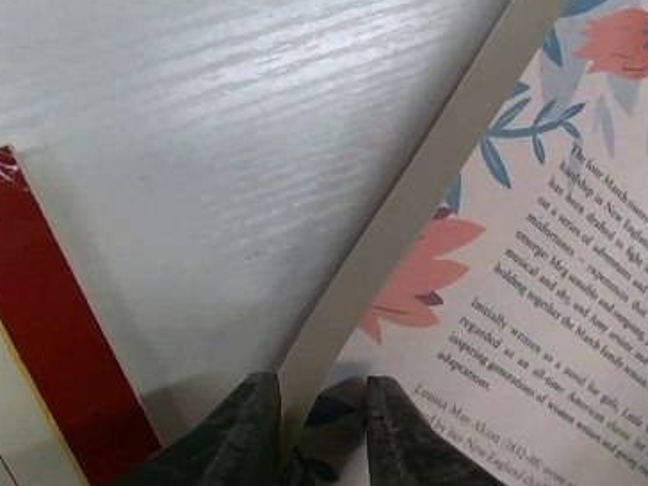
From where this photo was taken, how far away is pixel (95, 337)? Round it.
Answer:
14cm.
distance camera the pale floral book seen at (629, 267)
Round it.
Answer:
16cm.
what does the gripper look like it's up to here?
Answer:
grasping a book by its edge
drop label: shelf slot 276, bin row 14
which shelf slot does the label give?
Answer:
276
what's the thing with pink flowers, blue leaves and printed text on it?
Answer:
a book
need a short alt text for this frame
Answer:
Gripper at the edge of a floral book on a white table
